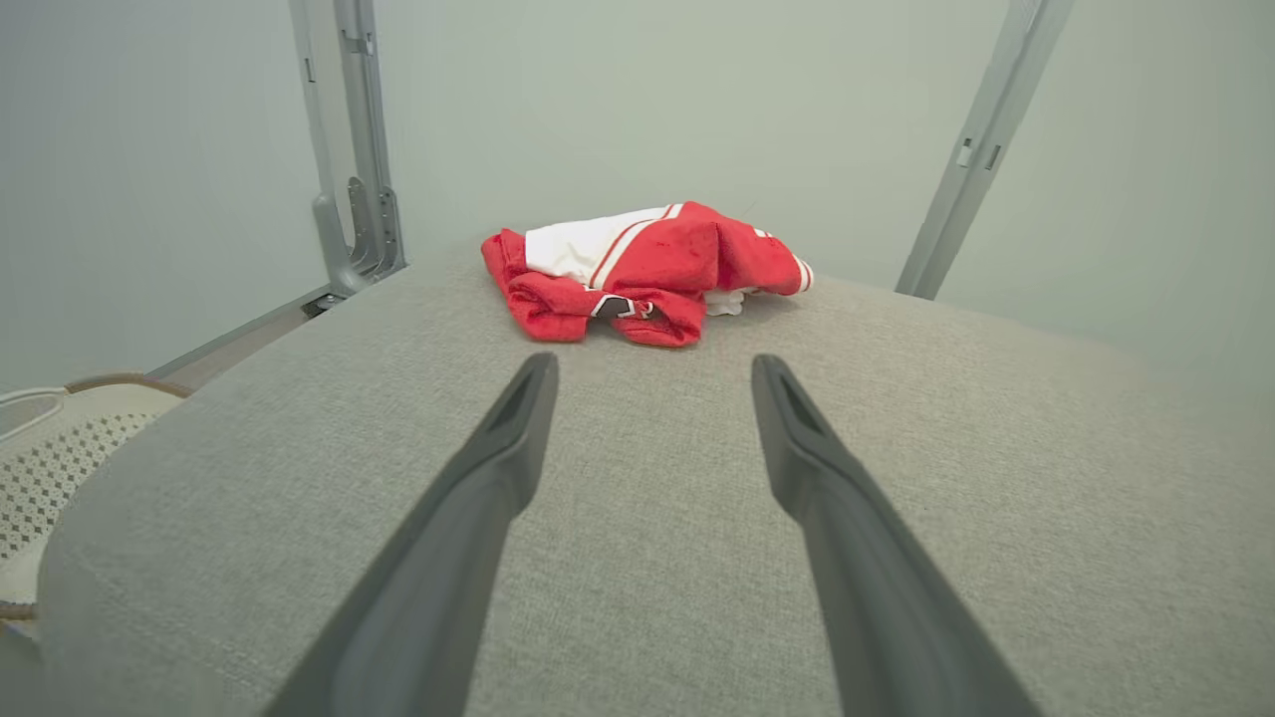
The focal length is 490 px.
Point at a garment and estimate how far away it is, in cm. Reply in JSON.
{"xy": [642, 269], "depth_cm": 32.0}
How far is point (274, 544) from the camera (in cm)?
19.2
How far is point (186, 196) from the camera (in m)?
0.602
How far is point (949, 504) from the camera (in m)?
0.243
